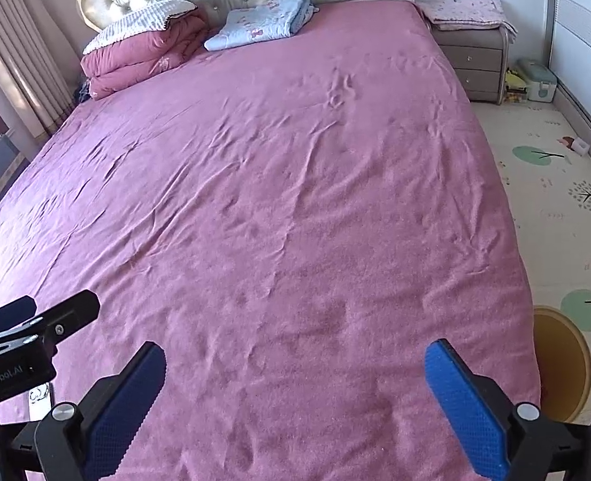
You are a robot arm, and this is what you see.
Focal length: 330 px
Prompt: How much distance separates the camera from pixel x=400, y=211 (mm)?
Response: 516

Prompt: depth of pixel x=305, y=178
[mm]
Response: 615

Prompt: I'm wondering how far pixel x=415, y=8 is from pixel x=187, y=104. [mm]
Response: 1206

